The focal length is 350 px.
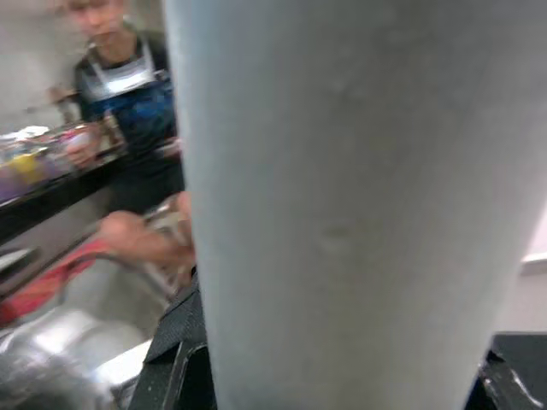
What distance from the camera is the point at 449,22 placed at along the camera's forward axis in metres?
0.035

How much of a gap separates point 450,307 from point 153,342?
54mm

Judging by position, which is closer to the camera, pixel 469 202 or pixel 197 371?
pixel 469 202

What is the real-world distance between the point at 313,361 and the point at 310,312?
10 mm

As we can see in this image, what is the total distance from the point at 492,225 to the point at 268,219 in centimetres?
2.9

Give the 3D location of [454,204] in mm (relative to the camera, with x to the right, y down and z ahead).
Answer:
(22, 0, 42)

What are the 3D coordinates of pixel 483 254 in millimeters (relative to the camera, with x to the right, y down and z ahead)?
(28, 7, 46)

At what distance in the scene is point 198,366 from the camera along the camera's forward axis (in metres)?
0.064

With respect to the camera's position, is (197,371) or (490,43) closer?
(490,43)

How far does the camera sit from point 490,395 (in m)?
0.060

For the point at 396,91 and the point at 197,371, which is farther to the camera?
the point at 197,371

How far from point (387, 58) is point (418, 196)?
1.6 centimetres

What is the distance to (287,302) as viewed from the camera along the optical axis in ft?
0.163

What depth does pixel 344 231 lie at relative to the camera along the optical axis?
0.143ft

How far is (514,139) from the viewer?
0.130 ft

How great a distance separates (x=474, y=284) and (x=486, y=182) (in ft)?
0.052

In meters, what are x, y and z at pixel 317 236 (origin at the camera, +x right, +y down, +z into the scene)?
(0.006, 0.004, 0.045)

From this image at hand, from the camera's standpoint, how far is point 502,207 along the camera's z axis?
4.4 cm

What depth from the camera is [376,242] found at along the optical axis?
0.043 metres

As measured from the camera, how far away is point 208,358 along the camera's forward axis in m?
0.065
